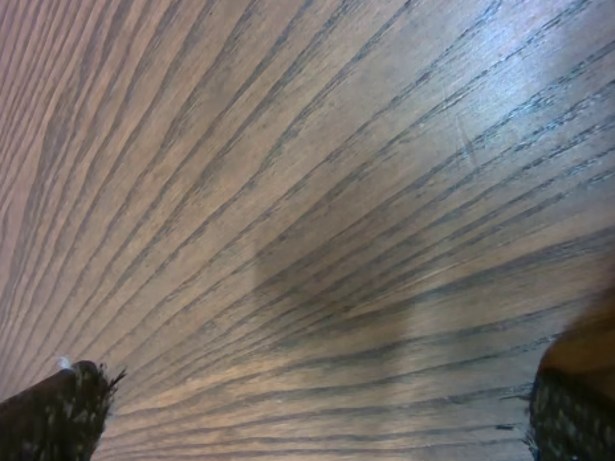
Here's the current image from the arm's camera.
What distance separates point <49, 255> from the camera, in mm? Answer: Around 216 millimeters.
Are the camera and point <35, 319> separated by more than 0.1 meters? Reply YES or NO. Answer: YES.
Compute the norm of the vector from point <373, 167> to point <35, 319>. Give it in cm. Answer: Around 24.2 centimeters.
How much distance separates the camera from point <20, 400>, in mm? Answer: Around 73 millimeters.
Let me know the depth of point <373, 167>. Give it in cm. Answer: Around 10.1 centimeters.
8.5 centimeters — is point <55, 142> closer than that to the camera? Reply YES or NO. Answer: NO.
